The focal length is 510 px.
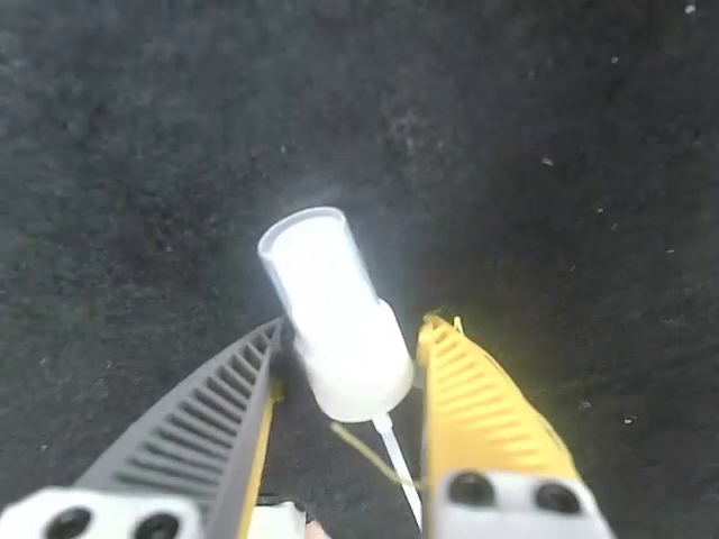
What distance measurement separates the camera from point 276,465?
6.92 inches

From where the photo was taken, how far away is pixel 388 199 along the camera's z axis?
0.121m

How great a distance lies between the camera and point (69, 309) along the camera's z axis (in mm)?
140

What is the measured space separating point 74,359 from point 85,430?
32 mm

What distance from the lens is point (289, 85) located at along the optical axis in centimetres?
10.6

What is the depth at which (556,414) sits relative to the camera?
16.2 cm

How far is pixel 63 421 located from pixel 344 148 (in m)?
0.130

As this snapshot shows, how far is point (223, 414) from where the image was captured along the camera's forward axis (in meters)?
0.100

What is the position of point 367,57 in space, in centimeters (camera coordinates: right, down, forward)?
(0.4, -4.1, 10.3)

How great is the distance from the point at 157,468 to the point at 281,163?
67mm

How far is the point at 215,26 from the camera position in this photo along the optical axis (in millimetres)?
100

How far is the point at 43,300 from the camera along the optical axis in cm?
13.8

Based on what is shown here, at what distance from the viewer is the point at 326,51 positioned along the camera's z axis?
0.103 m

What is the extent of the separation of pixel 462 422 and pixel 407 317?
0.048 metres

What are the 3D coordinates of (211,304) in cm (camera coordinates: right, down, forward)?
(-3.7, 1.1, 13.9)

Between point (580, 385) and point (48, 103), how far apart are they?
0.158 metres

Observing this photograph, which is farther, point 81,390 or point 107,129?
point 81,390

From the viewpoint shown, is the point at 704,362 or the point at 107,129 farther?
the point at 704,362

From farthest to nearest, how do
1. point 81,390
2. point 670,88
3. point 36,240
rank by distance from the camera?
point 81,390, point 36,240, point 670,88

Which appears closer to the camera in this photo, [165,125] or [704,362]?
[165,125]

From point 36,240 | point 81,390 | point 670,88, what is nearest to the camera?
point 670,88

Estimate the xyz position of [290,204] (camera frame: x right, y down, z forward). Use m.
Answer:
(-0.014, -0.014, 0.121)

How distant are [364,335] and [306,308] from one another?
0.015 m
